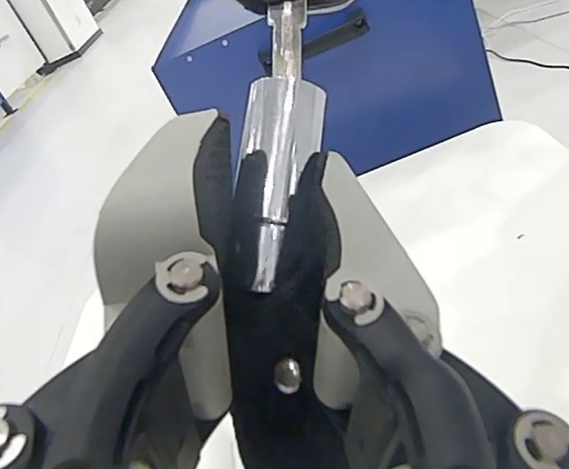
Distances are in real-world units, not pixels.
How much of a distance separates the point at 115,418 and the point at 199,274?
2.6 centimetres

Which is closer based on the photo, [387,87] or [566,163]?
[566,163]

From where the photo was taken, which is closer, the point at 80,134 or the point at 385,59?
the point at 385,59

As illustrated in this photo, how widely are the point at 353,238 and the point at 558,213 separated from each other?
17.77 inches

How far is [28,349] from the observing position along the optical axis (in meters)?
1.784

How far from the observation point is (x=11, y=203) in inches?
117.09

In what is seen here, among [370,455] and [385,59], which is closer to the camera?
[370,455]

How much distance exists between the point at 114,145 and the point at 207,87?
253.9 cm

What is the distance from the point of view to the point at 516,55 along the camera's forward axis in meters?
2.051

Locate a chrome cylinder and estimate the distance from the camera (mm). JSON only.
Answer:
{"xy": [271, 170], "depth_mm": 118}

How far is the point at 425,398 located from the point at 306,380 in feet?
0.117

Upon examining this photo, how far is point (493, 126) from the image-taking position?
63.6cm

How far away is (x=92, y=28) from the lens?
6.222 m

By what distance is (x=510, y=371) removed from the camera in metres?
0.392

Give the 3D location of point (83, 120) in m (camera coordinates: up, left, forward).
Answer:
(0.814, 1.452, 3.711)

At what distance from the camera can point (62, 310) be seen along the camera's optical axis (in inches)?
73.82

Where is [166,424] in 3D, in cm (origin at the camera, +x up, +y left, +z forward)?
(-2.8, 1.8, 8.3)

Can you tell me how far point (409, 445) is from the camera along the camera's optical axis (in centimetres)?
7.4
